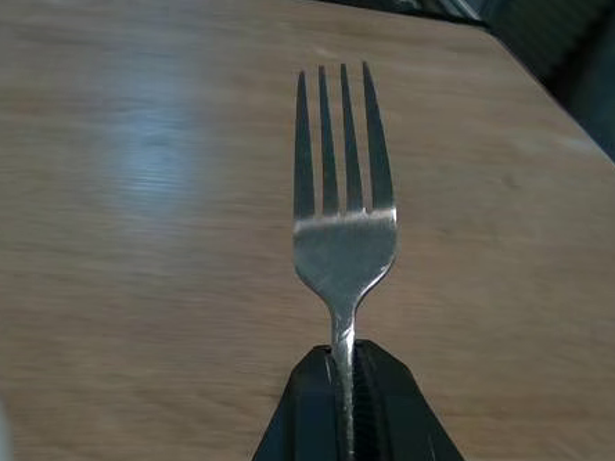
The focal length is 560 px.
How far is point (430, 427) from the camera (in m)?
0.081
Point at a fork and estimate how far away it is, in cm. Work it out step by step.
Position in the image: (342, 247)
Edge pixels: (294, 261), (392, 261)
Span in the image = 392 - 294 = 98 px
Actual span: about 2.1 cm
Distance from the camera = focal length * actual span / span in the image = 560 * 2.1 / 98 = 12.0 cm
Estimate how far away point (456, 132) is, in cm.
33.1
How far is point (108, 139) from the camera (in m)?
0.258
